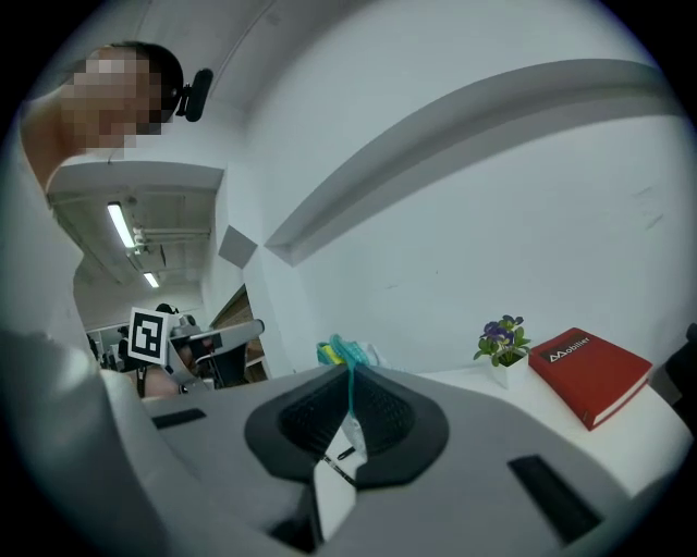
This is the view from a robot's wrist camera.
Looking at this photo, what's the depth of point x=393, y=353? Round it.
Approximately 64 cm

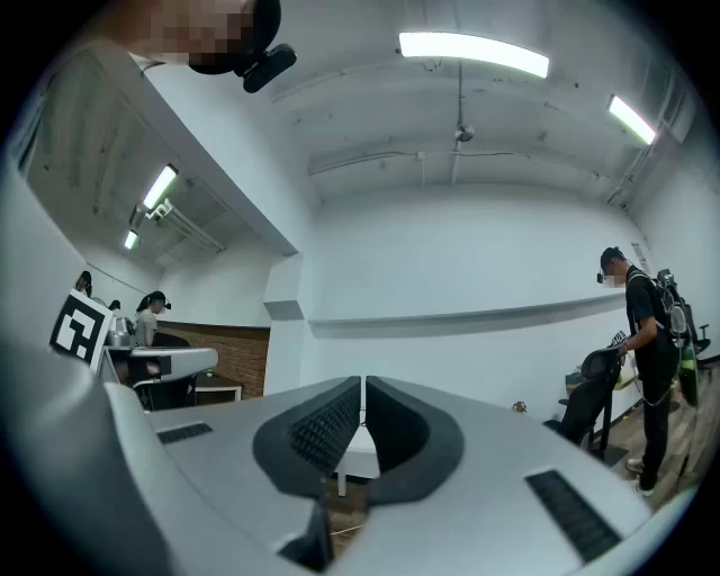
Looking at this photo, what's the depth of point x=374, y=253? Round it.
Approximately 169 cm

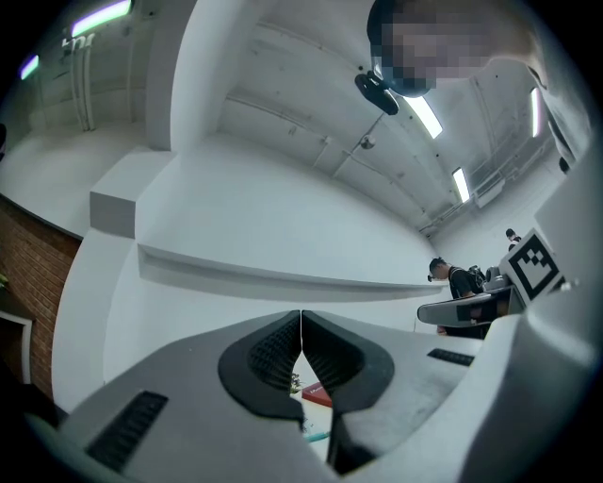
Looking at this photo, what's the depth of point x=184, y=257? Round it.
Approximately 68 cm

